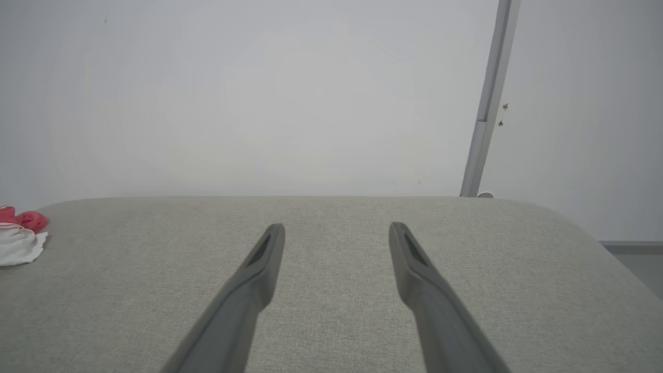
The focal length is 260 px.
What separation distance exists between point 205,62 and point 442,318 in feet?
1.961

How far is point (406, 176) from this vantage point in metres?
0.604

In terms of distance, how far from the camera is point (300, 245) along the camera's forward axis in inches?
13.42

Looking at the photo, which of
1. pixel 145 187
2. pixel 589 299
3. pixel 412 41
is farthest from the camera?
pixel 145 187

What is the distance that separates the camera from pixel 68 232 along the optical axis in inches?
16.46

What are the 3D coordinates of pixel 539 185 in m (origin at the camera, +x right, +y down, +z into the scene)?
(0.514, 0.000, 0.617)

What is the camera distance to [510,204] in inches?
17.45

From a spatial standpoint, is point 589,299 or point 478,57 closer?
point 589,299

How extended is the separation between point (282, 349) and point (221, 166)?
0.482 m

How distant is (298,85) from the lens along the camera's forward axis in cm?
52.3

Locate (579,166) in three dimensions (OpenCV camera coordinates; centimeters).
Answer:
(59.2, -4.7, 59.0)

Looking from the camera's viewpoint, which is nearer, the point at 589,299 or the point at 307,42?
the point at 589,299

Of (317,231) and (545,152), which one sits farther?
(545,152)

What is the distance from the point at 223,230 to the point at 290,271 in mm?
142

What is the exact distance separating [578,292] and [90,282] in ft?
1.864

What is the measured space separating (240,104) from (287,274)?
0.398 meters

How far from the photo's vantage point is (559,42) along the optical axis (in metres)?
0.480

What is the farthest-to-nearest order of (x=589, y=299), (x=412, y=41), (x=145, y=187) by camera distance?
(x=145, y=187) > (x=412, y=41) > (x=589, y=299)

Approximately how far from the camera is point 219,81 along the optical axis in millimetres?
526

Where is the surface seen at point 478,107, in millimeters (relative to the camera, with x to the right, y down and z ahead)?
(309, -163, 529)

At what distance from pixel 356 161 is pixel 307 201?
191 mm

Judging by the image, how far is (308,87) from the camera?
0.524m

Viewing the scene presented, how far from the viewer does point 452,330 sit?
0.062 m
